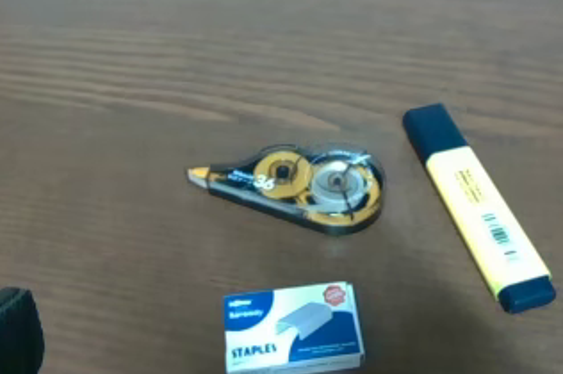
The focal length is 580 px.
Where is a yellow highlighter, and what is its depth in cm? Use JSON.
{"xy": [515, 271], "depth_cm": 23.9}
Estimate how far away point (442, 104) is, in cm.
33.7
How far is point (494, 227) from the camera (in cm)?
25.4
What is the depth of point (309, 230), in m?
0.27
